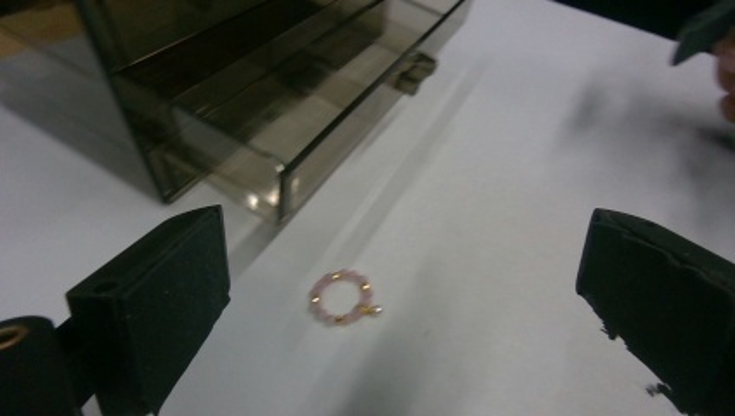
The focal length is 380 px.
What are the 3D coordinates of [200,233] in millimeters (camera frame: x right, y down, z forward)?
(-35, 5, 78)

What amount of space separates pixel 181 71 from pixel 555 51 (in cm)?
32.7

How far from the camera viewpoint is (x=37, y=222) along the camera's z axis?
6.75 inches

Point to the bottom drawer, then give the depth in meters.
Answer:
(286, 122), 0.236 meters

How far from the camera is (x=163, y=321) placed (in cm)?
6.7

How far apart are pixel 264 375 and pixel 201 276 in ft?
0.274

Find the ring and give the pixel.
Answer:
[344, 297]

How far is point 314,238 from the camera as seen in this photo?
0.187 metres

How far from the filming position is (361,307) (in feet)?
0.549

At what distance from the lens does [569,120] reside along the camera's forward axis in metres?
0.280

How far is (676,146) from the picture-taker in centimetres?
27.9

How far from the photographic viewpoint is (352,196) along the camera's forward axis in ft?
0.677

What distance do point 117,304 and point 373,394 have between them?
4.50 inches

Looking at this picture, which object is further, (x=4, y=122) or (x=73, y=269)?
(x=4, y=122)

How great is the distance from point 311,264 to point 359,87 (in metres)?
0.148

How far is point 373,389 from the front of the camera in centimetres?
14.8

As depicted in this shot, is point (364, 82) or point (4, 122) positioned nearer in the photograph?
point (4, 122)

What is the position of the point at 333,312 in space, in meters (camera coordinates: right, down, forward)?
(-0.015, 0.046, 0.164)

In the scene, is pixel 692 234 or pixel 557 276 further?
pixel 692 234
